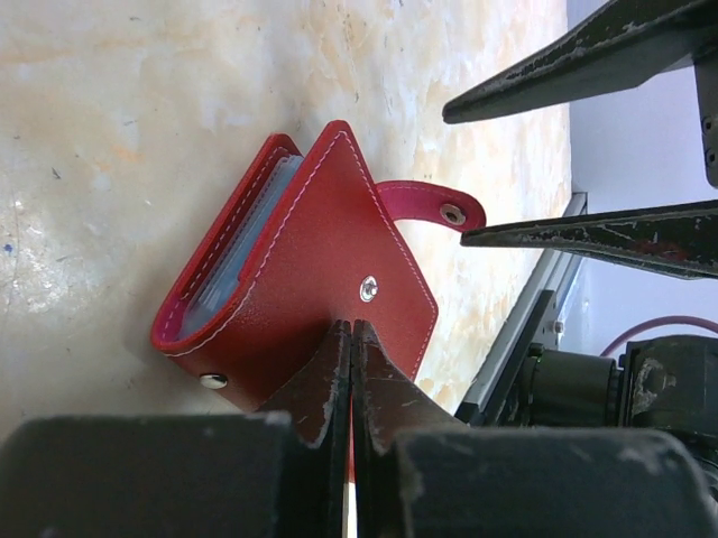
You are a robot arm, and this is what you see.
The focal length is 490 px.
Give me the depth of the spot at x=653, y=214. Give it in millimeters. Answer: about 114 millimeters
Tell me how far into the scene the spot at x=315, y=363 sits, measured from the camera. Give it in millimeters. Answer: about 106 millimeters
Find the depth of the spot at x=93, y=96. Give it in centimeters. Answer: about 9.8 centimeters
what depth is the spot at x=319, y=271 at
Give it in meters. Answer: about 0.135 meters
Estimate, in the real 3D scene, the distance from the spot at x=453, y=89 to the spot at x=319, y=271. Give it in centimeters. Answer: about 15.9 centimeters
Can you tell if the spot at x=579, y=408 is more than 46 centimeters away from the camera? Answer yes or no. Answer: no
